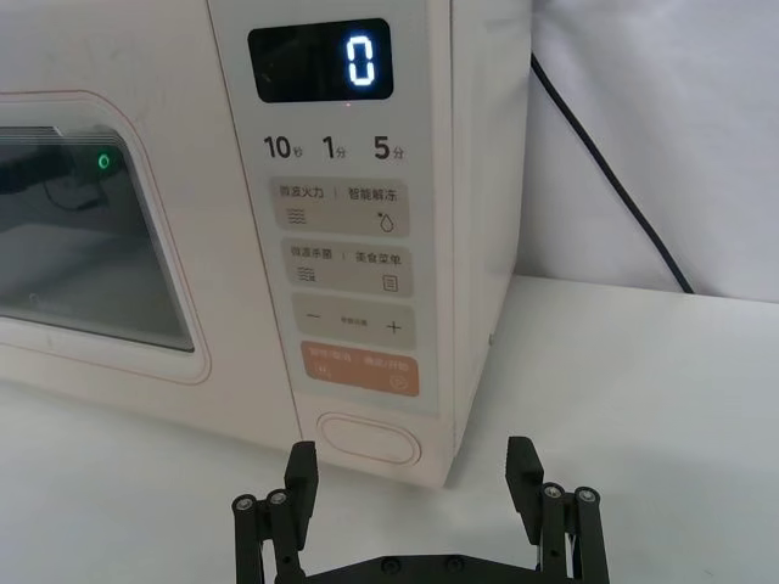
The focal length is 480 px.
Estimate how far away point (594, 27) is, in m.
0.365
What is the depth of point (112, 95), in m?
0.199
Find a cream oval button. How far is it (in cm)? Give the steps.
Position in the image: (358, 437)
Edges: (319, 427), (419, 450)
Span in the image = sqrt((419 - 319)^2 + (450 - 427)^2) = 103 px
Real span: about 5.6 cm
Depth = focal length * real span / span in the image = 480 * 5.6 / 103 = 26.1 cm
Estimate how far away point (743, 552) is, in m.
0.228
